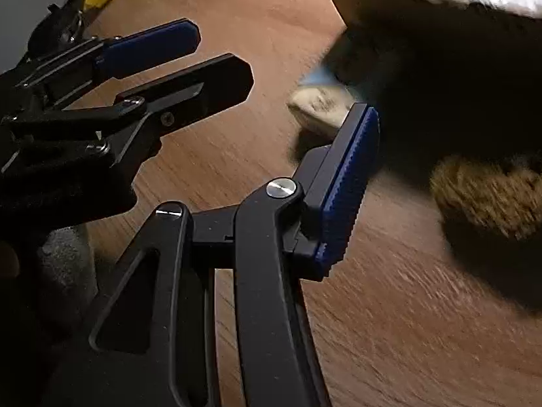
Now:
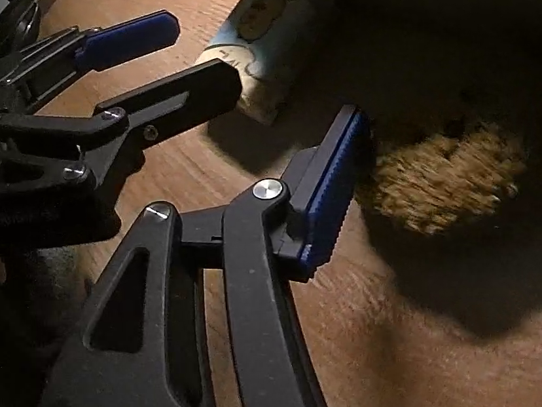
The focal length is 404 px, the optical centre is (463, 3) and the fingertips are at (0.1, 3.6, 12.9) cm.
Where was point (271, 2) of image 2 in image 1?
[362, 52]
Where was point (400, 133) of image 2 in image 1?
[493, 166]
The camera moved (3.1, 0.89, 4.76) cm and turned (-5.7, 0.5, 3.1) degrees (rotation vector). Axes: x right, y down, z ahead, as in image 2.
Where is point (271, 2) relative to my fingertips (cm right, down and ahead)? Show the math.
In image 1: (362, 52)
Lens distortion: too large to triangulate
Estimated depth ~ 16.4 cm
Right of the camera ~ -8.5 cm
Down from the camera ~ -0.1 cm
Offset = (right, down, depth) - fingertips = (-8.5, -0.1, 16.4) - (0.1, 3.6, 12.9) = (-8.6, -3.7, 3.5) cm
Is that point where the fingertips would close? no
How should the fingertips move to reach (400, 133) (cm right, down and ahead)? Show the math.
In image 1: (493, 166)
Lens distortion: small
With the camera's turn undone = (493, 166) rotated by (5.7, -0.5, -3.1) degrees = (496, 119)
Parallax in x = 496 - 400 = 96 px
Pixels from centre = 496 - 463 = 33 px
Depth = (focal length * move right - pixels from centre * move ahead) / parallax = (404 * 3.1 - 33 * 4.76) / 96 = (1252.4 - 157.08) / 96 = 1095.32 / 96 = 11.4 cm
Right of the camera ~ -1.9 cm
Down from the camera ~ 3.8 cm
Offset = (right, down, depth) - fingertips = (-1.9, 3.8, 11.4) - (0.1, 3.6, 12.9) = (-2.0, 0.2, -1.5) cm
Is that point where the fingertips would close? yes
